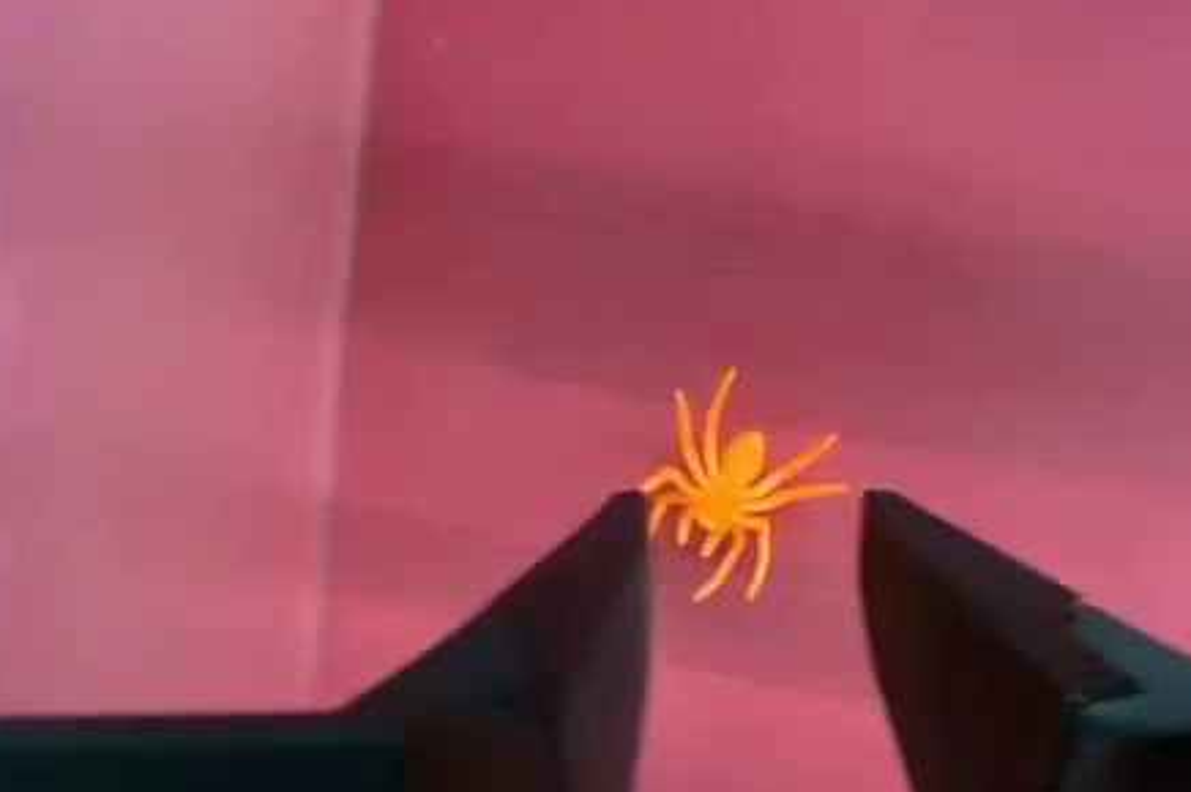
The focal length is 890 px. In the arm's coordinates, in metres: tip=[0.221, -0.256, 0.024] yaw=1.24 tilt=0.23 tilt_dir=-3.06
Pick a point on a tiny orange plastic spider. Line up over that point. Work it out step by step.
Tiny orange plastic spider: at (725, 495)
Spot straight below the gripper: (768, 466)
Error right in the picture ≈ -0.007 m
Error up in the picture ≈ -0.004 m
Picture right, in the arm's axes = (cos(yaw), sin(yaw)) = (cos(1.24), sin(1.24)) = (0.325, 0.946)
Picture up, in the arm's axes = (-sin(yaw), cos(yaw)) = (-0.946, 0.325)
Move = error right × picture right + error up × picture up = -0.007 × (0.325, 0.946) + (-0.004) × (-0.946, 0.325) = (0.002, -0.008) m
New position = tip + move = (0.221, -0.256) + (0.002, -0.008) = (0.223, -0.264) m
Distance to move = √(0.002² + (-0.008)²) = 0.008 m
Lined up before moving (within 0.02 m)? 0.008 < 0.02, so yes
